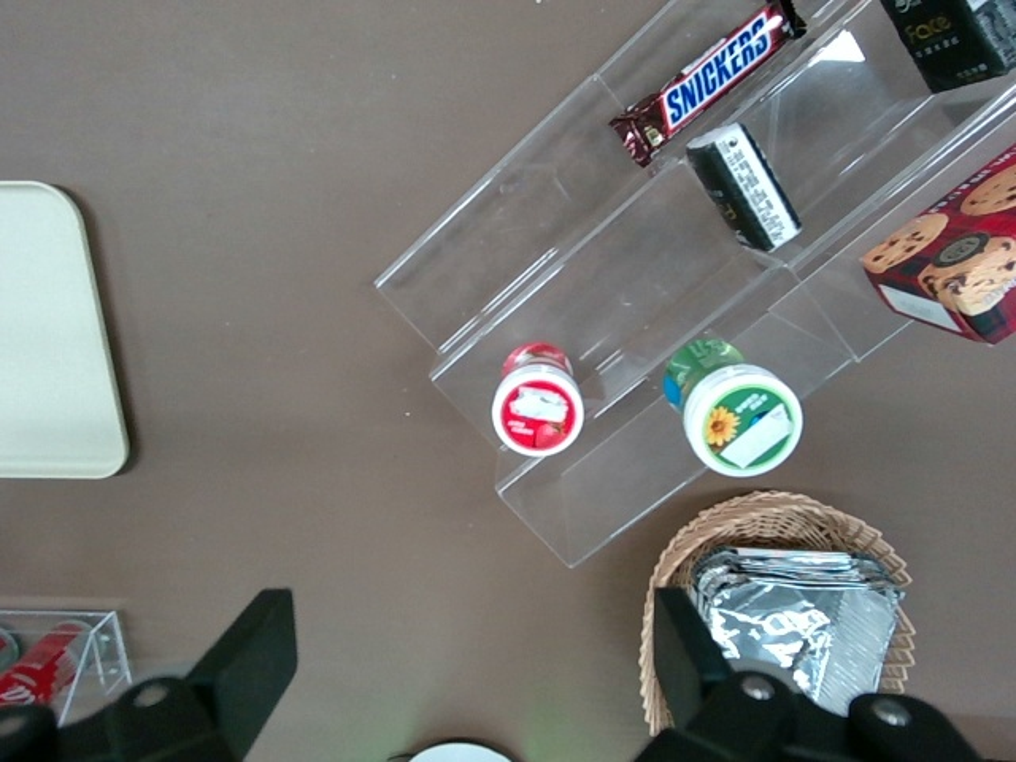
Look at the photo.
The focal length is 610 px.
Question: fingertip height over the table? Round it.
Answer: 38 centimeters

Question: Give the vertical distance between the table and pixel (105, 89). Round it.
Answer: 0 centimeters

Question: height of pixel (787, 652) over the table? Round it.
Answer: 8 centimeters

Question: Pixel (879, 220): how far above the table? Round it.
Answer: 13 centimeters

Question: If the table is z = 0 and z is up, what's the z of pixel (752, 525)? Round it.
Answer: 4 centimeters

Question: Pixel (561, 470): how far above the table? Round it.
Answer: 3 centimeters

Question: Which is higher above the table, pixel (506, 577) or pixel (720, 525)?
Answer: Pixel (720, 525)

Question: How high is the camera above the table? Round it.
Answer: 51 centimeters

